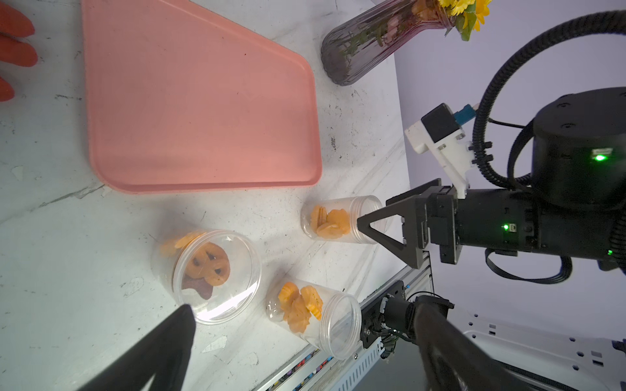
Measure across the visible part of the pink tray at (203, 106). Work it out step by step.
Real span ≈ 31.9 cm
Opposite edges: (86, 98), (314, 87)
Span in pixels = sqrt((314 - 86)^2 + (98 - 87)^2) = 228 px
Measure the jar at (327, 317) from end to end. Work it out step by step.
Real span ≈ 13.7 cm
Opposite edges: (272, 287), (359, 335)
Span in pixels = sqrt((359 - 272)^2 + (335 - 287)^2) = 99 px
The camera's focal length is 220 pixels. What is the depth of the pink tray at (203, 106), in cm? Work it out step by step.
Depth = focal length * real span / span in pixels = 220 * 31.9 / 228 = 30.8 cm
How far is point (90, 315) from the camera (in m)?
0.202
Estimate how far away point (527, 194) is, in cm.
20.0
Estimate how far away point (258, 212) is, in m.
0.327
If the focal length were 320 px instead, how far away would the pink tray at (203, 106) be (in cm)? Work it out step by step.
Depth = focal length * real span / span in pixels = 320 * 31.9 / 228 = 44.8 cm
